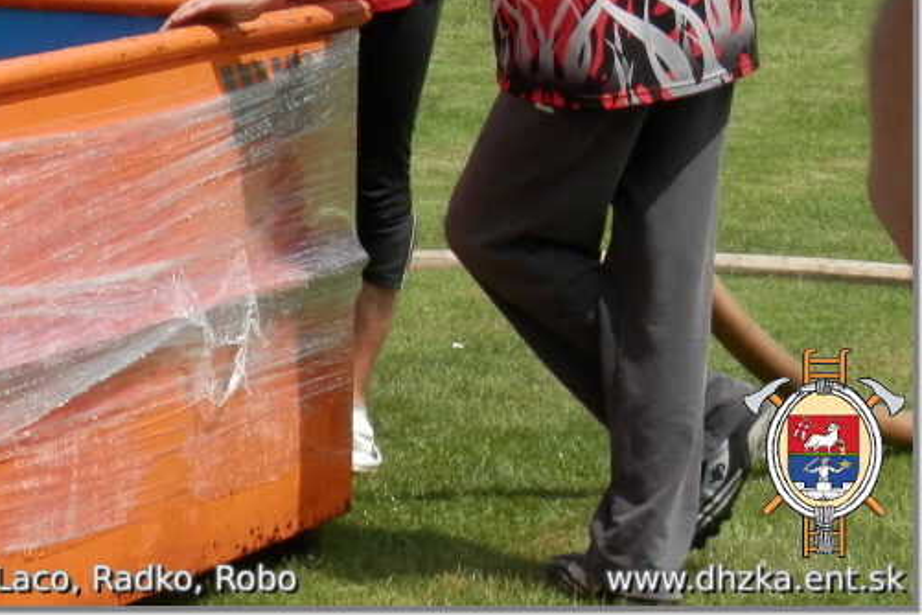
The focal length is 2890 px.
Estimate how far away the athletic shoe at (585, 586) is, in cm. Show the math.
Edges: (553, 558), (661, 606)
Actual size across the line of sight ≈ 17.5 cm
Size in the image = √((661 − 553)² + (606 − 558)²) = 118 px
Distance = focal length × actual size ÷ size in the image = 2890 × 17.5 ÷ 118 = 428.6 cm
